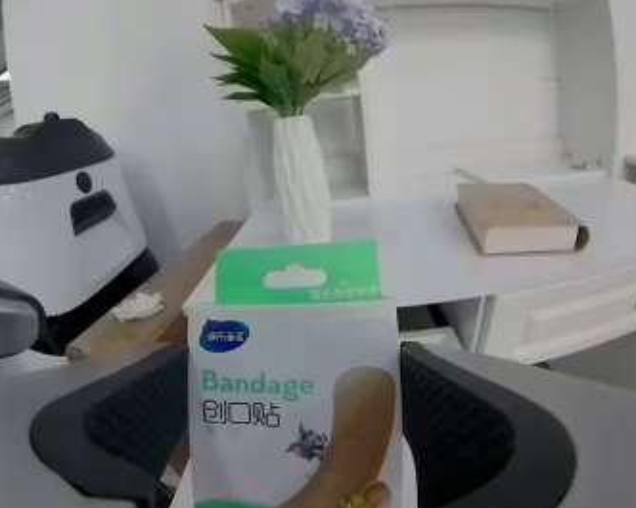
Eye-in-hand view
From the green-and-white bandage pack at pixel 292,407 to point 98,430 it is 5.5 centimeters.
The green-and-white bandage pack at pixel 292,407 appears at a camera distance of 8.8 centimeters.
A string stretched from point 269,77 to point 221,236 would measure 57.8 centimeters.
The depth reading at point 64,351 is 49.2 centimeters.
